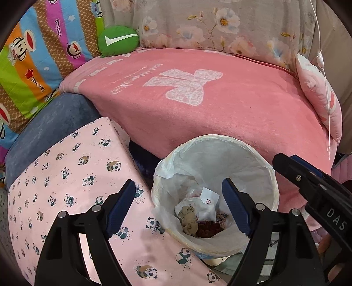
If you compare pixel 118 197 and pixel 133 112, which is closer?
pixel 118 197

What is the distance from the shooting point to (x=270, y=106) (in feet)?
1.09

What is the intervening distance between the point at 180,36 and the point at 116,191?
0.96m

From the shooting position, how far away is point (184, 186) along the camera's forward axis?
0.39 metres

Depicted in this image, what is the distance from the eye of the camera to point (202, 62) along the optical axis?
1.782ft

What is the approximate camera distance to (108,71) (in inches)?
22.09

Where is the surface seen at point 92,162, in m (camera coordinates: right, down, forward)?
(-0.211, 0.043, 0.279)

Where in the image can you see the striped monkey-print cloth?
[33, 73]

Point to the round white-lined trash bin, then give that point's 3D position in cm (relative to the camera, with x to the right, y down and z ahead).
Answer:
(260,176), at (18.3, 7.3, 26.2)

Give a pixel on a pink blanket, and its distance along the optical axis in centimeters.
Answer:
[220,114], 30.9 centimeters

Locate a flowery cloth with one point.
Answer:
(220, 24)

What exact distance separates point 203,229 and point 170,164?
0.749 ft

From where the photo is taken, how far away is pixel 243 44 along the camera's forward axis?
572 mm

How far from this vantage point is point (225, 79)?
0.43 m

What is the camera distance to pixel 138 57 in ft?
2.23

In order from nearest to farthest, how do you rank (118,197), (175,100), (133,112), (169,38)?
(118,197), (175,100), (133,112), (169,38)

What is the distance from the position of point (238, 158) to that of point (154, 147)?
0.927 ft

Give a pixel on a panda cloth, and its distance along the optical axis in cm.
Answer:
[72, 176], 25.0 cm

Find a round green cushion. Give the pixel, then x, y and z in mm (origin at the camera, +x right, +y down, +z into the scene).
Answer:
(118, 43), at (-475, -791, 761)

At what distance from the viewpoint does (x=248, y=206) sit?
75 mm

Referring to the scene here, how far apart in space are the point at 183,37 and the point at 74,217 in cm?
101.6

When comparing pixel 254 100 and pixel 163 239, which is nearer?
pixel 163 239

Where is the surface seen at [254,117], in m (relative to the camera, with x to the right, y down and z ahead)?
(0.193, -0.068, 0.304)
